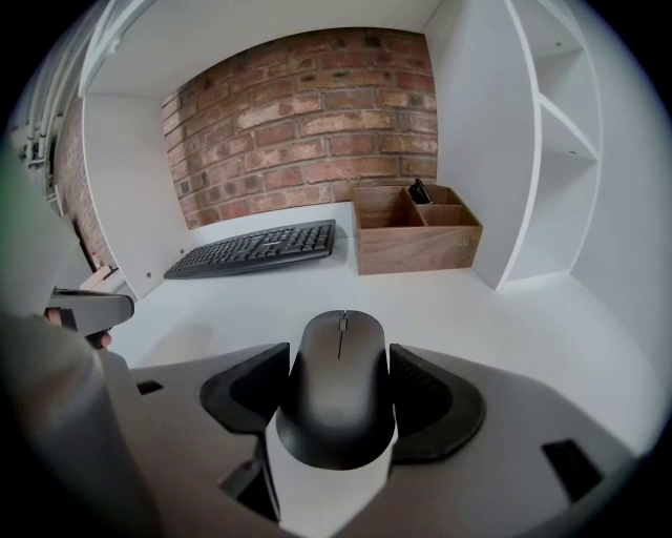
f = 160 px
Which is nearer to the camera, would you say: the spot at pixel [479, 282] or the black computer mouse at [338, 388]?
[A] the spot at pixel [479, 282]
[B] the black computer mouse at [338, 388]
[B] the black computer mouse at [338, 388]
As seen in the photo, which lies farther from the camera: the spot at pixel [265, 290] or the spot at pixel [344, 364]?
[A] the spot at pixel [265, 290]
[B] the spot at pixel [344, 364]
[A] the spot at pixel [265, 290]
Give an estimate of the distance between the spot at pixel [265, 290] and the black computer mouse at [338, 388].
[A] 7.6 inches
[B] 3.5 inches
[C] 5.2 inches
[D] 11.3 inches
[A] 7.6 inches
How far away from the viewer does the spot at pixel [460, 157] sit?
[A] 7.9 inches
[B] 3.6 inches
[A] 7.9 inches
At what distance from the camera does the spot at pixel [443, 296] appear?
[A] 3.7 inches
[B] 7.1 inches
[B] 7.1 inches
What depth would a depth sensor at the camera report for the spot at pixel [308, 342]?
[A] 6.4 inches
[B] 2.3 inches
[C] 3.9 inches
[D] 10.7 inches
[C] 3.9 inches
